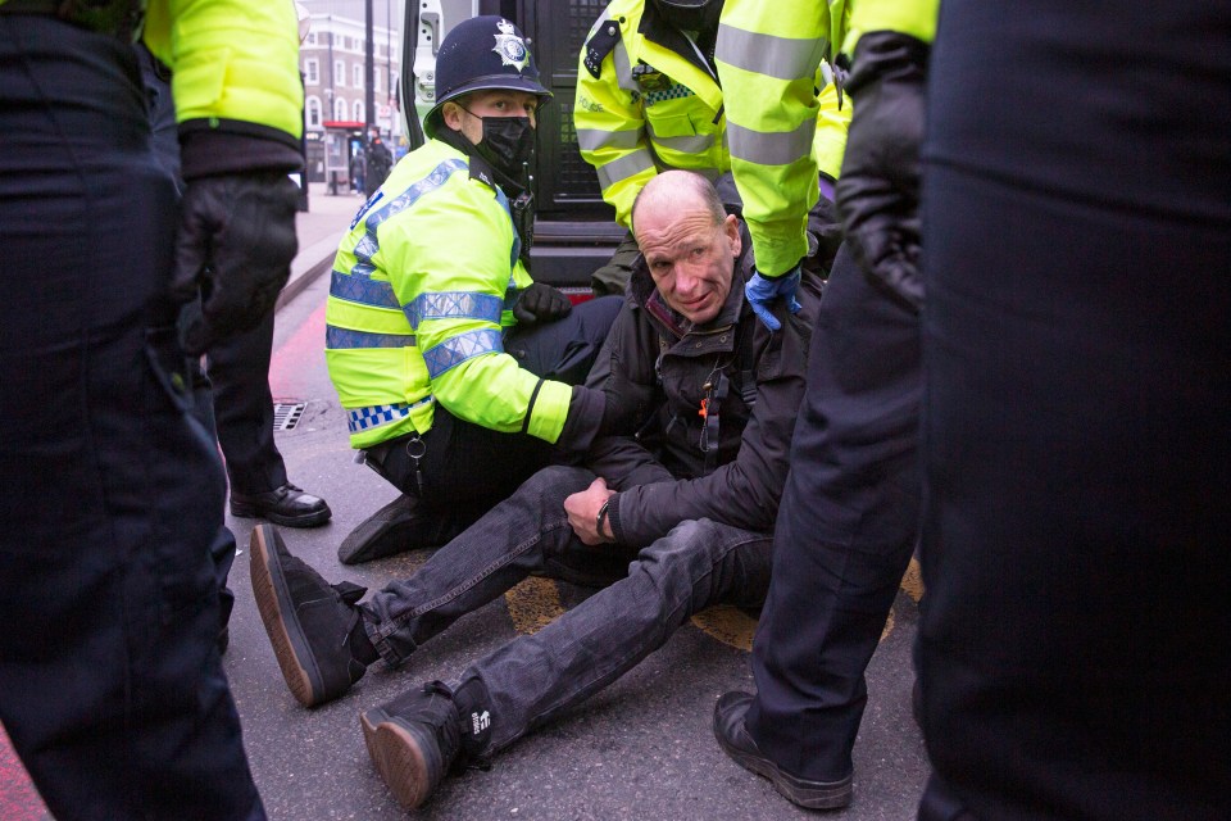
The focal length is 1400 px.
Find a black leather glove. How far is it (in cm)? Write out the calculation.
Location: (885, 162)
Edges: (885, 31), (893, 293)
Apparent size = √((893 − 885)² + (293 − 31)²) = 262 px
True size ≈ 23.8 cm
Depth = focal length × true size / apparent size = 1400 × 23.8 / 262 = 127.2 cm
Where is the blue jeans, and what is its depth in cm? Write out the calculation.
Location: (582, 629)
Edges: (371, 633), (767, 563)
Apparent size = √((767 − 371)² + (633 − 563)²) = 402 px
True size ≈ 62.0 cm
Depth = focal length × true size / apparent size = 1400 × 62.0 / 402 = 215.9 cm
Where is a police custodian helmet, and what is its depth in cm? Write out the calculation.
Location: (482, 63)
Edges: (423, 118), (525, 44)
Apparent size = √((525 − 423)² + (118 − 44)²) = 126 px
True size ≈ 23.5 cm
Depth = focal length × true size / apparent size = 1400 × 23.5 / 126 = 261.1 cm
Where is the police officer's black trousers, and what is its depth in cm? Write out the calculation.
Location: (839, 527)
Edges: (804, 778), (873, 285)
Apparent size = √((873 − 804)² + (778 − 285)²) = 498 px
True size ≈ 64.9 cm
Depth = focal length × true size / apparent size = 1400 × 64.9 / 498 = 182.4 cm
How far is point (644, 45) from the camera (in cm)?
303.6
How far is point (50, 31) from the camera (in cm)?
137.4
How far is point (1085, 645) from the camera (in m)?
1.15
